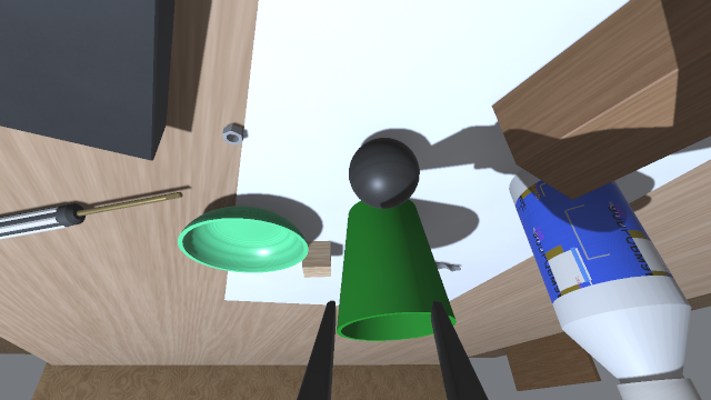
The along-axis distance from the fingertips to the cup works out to 0.052 m.
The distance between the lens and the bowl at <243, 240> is 0.279 m.
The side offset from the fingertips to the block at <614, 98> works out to 0.088 m right.
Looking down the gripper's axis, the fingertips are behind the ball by 0.059 m.
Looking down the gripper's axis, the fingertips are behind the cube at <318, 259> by 0.121 m.
